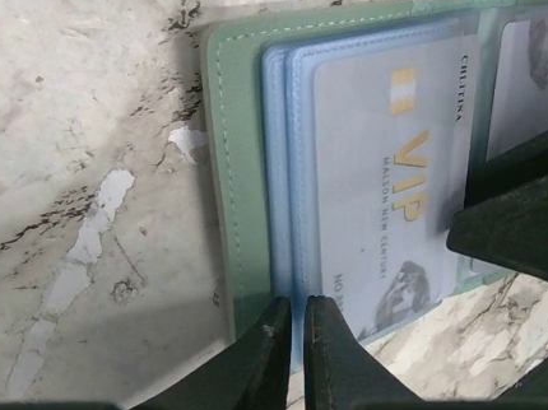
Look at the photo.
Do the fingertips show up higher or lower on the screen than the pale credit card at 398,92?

lower

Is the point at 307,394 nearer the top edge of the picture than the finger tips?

no

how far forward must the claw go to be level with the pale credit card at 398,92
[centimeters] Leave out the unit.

3.7

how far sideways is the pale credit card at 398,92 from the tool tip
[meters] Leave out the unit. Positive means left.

-0.026

